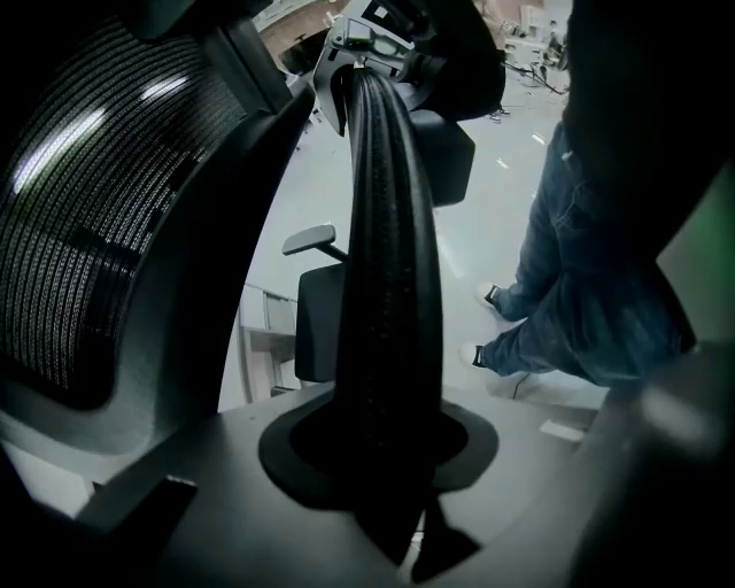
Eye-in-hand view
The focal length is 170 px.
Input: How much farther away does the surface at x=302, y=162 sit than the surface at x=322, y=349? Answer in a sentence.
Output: Taking the surface at x=322, y=349 as the reference, the surface at x=302, y=162 is farther away by 1.568 metres.
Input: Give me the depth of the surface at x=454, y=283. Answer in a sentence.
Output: The distance between the lens and the surface at x=454, y=283 is 1.015 metres.
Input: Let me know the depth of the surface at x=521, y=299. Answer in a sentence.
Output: In camera coordinates, the surface at x=521, y=299 has a depth of 0.583 metres.
